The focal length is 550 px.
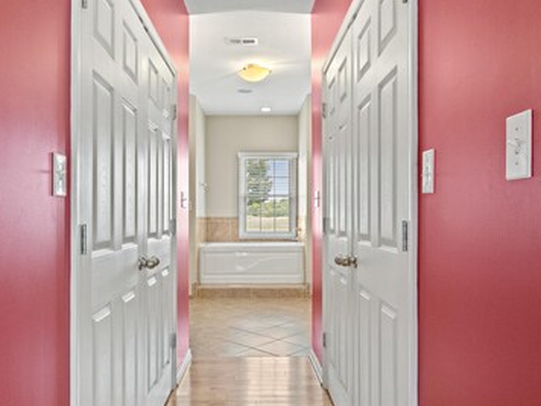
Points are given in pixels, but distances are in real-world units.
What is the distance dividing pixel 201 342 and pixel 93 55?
3.35 meters

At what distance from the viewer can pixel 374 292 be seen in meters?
2.05

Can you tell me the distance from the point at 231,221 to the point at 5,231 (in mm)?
6922

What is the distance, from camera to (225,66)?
558cm

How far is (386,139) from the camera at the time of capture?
1.86 meters

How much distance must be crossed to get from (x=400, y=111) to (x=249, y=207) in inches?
251

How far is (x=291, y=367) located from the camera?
3869 millimetres

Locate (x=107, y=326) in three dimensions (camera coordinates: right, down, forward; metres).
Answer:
(-0.55, 0.42, 1.84)

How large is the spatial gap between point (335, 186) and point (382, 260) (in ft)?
3.84

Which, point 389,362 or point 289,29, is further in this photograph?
point 289,29

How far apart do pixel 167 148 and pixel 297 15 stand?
6.01 feet

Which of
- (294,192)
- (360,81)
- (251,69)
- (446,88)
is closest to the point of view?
(446,88)

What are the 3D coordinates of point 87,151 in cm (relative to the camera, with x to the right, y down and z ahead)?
(-54, -15, 163)

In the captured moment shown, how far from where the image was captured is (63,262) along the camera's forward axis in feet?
4.76

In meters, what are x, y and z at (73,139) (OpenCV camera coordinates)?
(-0.54, -0.17, 1.51)

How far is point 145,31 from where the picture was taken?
2.47 m

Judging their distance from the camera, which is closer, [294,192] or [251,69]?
[251,69]

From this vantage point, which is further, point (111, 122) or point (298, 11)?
point (298, 11)

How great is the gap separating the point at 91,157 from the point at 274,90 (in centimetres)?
507

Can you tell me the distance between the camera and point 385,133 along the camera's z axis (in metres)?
1.88

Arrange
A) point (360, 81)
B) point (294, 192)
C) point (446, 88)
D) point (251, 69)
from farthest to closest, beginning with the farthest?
point (294, 192)
point (251, 69)
point (360, 81)
point (446, 88)

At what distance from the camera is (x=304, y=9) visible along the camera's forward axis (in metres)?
3.99

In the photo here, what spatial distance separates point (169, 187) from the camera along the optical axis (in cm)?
319
